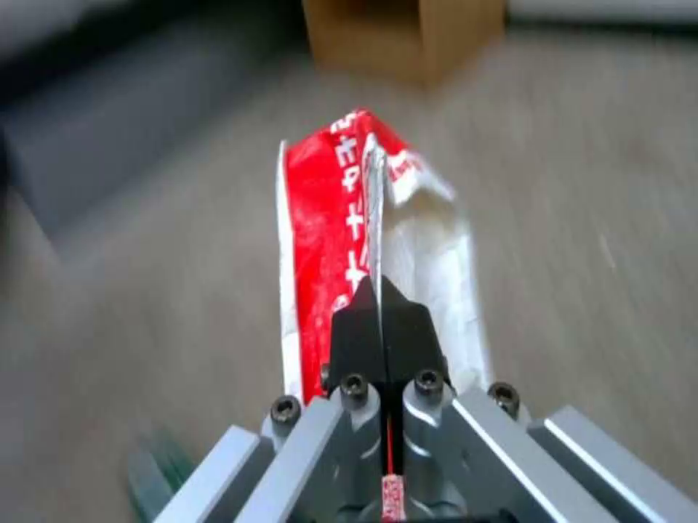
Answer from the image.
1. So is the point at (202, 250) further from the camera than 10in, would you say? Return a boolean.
true
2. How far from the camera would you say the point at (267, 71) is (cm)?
around 108.6cm
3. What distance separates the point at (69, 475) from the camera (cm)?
around 39.8cm
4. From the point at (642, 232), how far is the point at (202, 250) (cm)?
around 62.9cm
